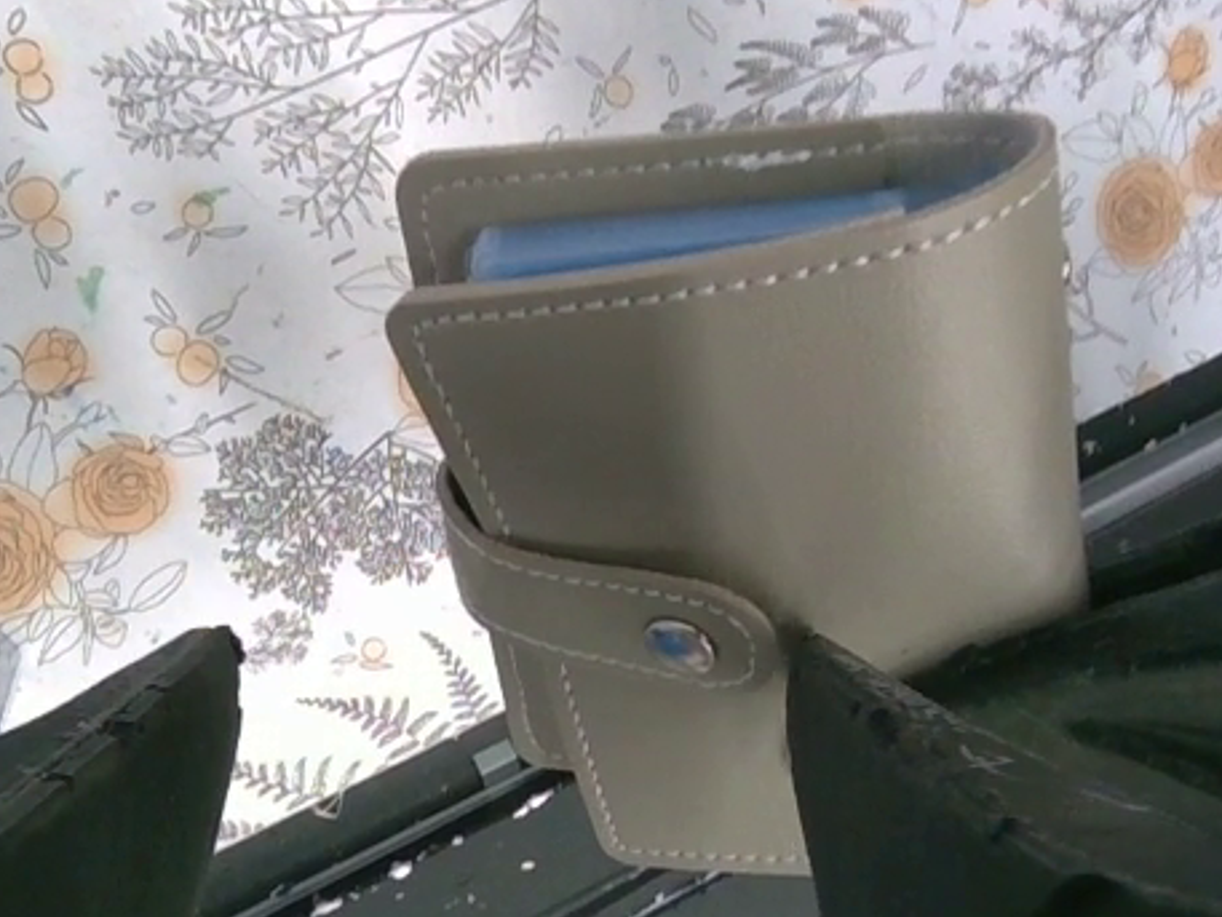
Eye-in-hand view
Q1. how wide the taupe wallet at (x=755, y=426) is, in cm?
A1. ~7.8 cm

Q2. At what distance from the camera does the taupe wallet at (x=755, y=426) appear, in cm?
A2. ~12.9 cm

